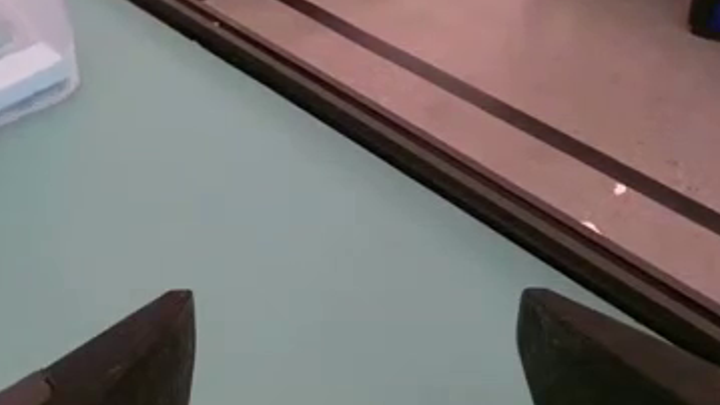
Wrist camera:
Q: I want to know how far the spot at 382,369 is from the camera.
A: 0.282 m
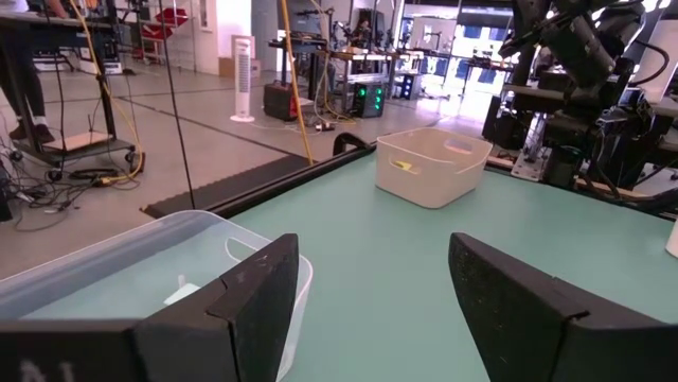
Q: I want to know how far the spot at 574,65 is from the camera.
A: 0.536 m
